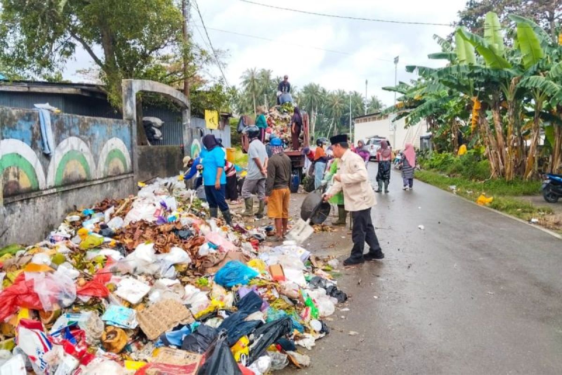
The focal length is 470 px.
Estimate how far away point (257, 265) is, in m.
6.281
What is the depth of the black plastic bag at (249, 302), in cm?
491.8
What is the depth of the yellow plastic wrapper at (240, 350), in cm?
412.9
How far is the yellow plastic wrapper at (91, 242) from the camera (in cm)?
635.9
